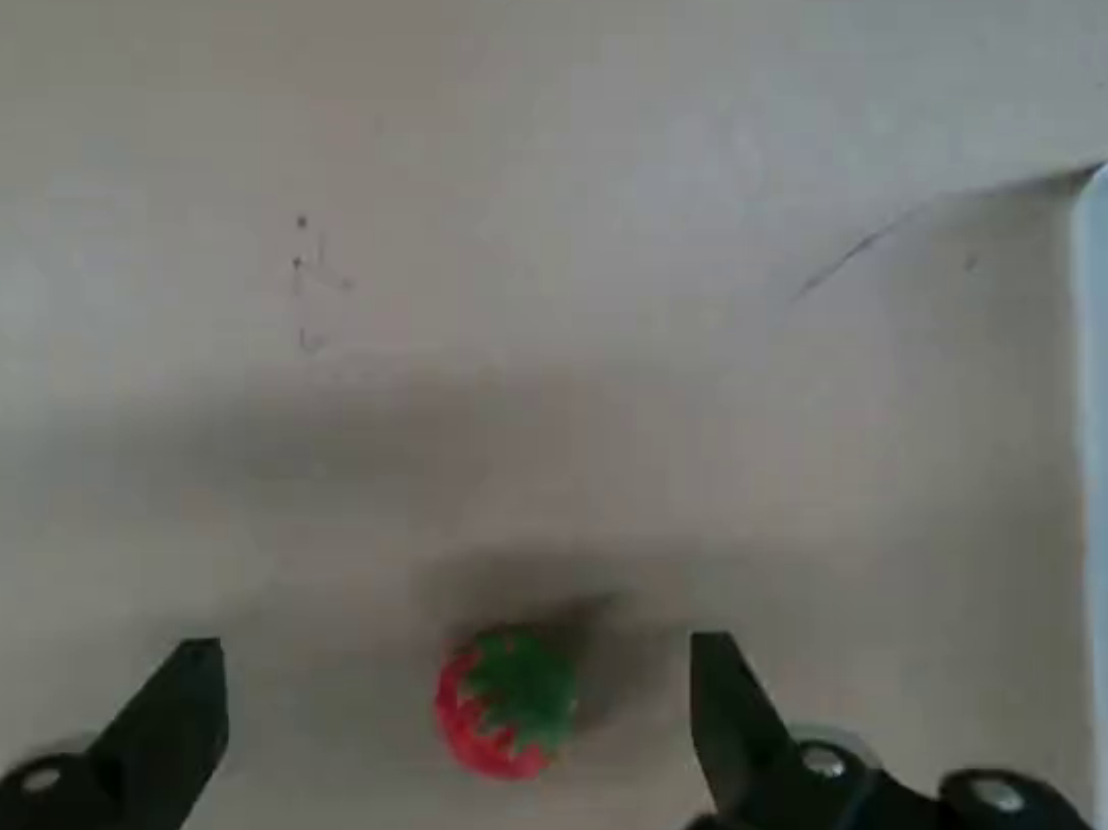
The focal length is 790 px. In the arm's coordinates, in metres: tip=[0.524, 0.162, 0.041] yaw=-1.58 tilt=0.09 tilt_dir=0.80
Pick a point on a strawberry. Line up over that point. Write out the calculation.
Strawberry: at (509, 704)
Going straight down, the gripper lands at: (483, 581)
Gap right in the picture ≈ 0.007 m
Gap up in the picture ≈ -0.021 m
Picture right, in the arm's axes = (cos(yaw), sin(yaw)) = (cos(-1.58), sin(-1.58)) = (-0.009, -1.000)
Picture up, in the arm's axes = (-sin(yaw), cos(yaw)) = (1.000, -0.009)
Move = gap right * picture right + gap up * picture up = 0.007 * (-0.009, -1.000) + (-0.021) * (1.000, -0.009) = (-0.021, -0.007) m
Goal = tip + move = (0.524, 0.162) + (-0.021, -0.007) = (0.503, 0.155) m
Distance to move = sqrt((-0.021)^2 + (-0.007)^2) = 0.022 m
Already lined up (within 0.02 m)? 0.022 >= 0.02, so no
